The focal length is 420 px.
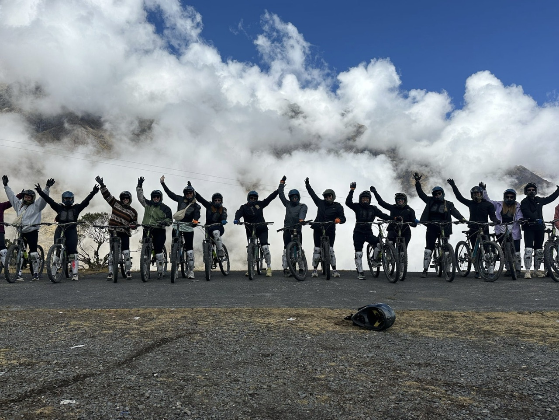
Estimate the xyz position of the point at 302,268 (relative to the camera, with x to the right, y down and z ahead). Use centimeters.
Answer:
(59, 147, 1045)

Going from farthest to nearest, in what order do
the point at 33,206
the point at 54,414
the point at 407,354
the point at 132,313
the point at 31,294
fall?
the point at 33,206 → the point at 31,294 → the point at 132,313 → the point at 407,354 → the point at 54,414

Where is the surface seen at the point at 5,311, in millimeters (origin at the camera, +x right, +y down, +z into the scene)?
(-4022, 1490, 6098)

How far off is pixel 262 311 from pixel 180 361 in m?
2.43

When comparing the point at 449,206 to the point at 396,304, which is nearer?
the point at 396,304

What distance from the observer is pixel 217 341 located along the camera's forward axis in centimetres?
420

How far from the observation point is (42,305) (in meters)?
6.75

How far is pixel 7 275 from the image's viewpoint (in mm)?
9977

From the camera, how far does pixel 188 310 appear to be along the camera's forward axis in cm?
600

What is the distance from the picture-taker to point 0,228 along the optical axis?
10633 mm

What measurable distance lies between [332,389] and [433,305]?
4384 millimetres

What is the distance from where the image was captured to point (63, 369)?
11.0 feet

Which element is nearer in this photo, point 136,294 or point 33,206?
point 136,294

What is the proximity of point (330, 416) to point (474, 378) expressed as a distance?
137 centimetres

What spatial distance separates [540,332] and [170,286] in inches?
277

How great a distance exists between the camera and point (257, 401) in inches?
108

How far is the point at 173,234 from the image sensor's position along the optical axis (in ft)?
34.6

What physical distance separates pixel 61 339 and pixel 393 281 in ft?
25.2

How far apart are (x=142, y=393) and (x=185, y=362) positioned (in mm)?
674

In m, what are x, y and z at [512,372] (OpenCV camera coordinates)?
(1.88, 1.31, 3.36)

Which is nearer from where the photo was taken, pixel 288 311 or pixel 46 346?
pixel 46 346

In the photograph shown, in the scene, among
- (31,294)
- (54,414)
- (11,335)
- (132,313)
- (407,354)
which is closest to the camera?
(54,414)

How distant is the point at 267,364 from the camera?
11.5 feet
